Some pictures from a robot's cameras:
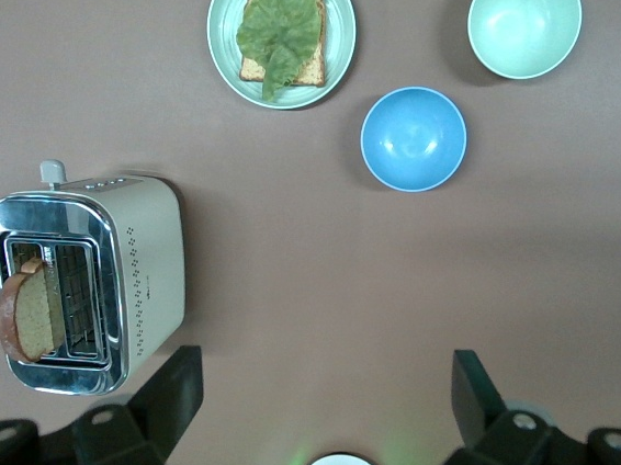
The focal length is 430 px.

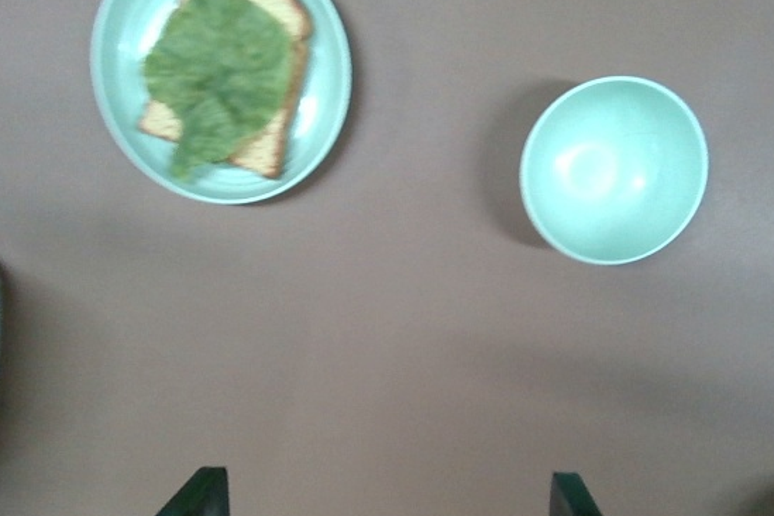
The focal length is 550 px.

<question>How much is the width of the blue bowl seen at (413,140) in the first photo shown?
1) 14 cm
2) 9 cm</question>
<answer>1)</answer>
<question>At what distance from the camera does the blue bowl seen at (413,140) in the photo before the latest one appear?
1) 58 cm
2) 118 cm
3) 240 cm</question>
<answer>1)</answer>
